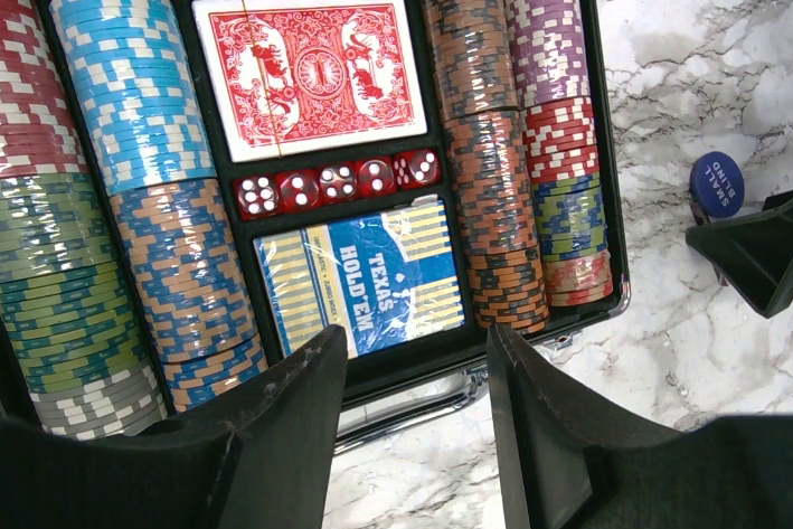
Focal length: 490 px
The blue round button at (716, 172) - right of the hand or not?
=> yep
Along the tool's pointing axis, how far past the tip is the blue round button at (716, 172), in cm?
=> 18.9 cm
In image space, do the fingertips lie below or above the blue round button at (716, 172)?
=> below
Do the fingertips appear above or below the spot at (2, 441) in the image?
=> above
